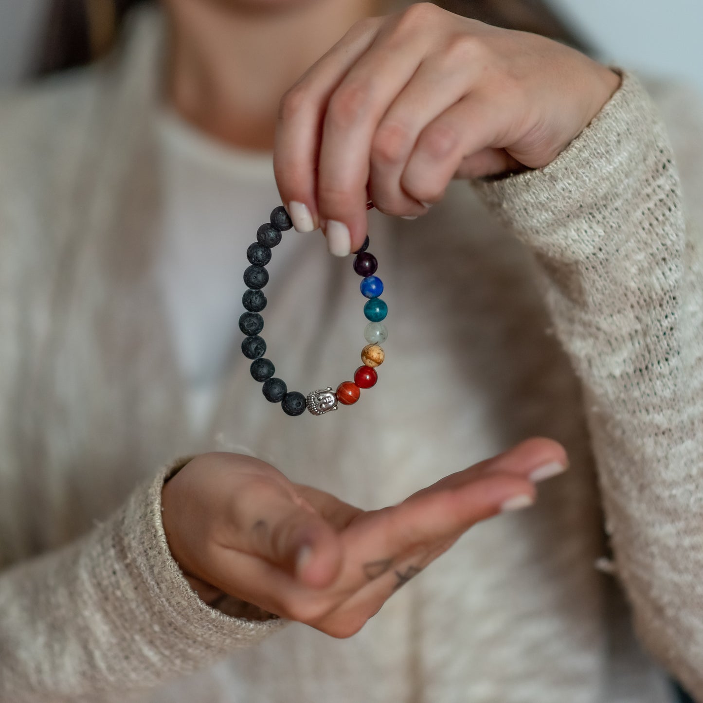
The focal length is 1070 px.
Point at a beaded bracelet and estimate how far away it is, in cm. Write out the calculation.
Pixel: (256, 325)
Opposite edges: (271, 214), (338, 404)
Size in pixels = sqrt((338 - 271)**2 + (404 - 214)**2) = 201 px
True size ~ 7.0 cm
Depth = focal length * true size / size in pixels = 1070 * 7.0 / 201 = 37.3 cm
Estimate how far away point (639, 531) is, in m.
0.395
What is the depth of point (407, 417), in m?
0.488
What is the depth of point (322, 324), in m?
0.506
